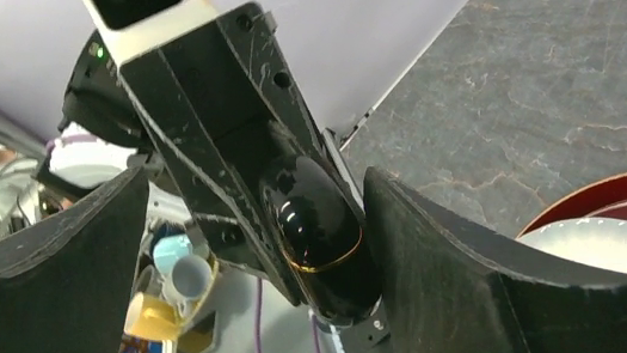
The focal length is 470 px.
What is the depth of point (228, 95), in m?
0.218
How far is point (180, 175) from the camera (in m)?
0.209
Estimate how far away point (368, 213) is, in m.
0.140
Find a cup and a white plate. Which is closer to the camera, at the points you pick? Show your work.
Cup: pixel (151, 318), depth: about 90.0 cm
White plate: pixel (600, 242), depth: about 36.7 cm
Compare the depths: 36.7 < 90.0
Closer: white plate
